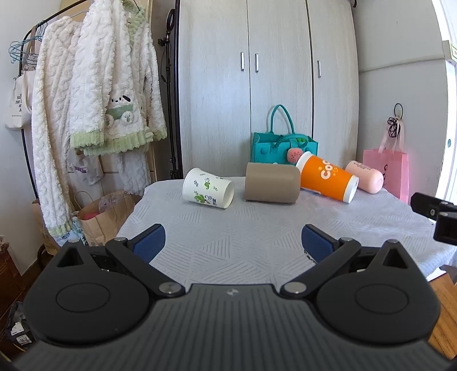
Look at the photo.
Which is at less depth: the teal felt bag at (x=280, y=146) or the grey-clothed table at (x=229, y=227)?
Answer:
the grey-clothed table
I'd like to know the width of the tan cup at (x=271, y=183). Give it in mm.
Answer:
104 mm
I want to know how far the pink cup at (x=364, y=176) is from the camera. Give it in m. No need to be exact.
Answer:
0.45 m
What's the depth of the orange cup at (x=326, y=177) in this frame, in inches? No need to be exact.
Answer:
16 in
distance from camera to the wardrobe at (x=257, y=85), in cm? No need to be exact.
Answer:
98 cm
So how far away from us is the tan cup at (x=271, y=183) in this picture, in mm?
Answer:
390 mm
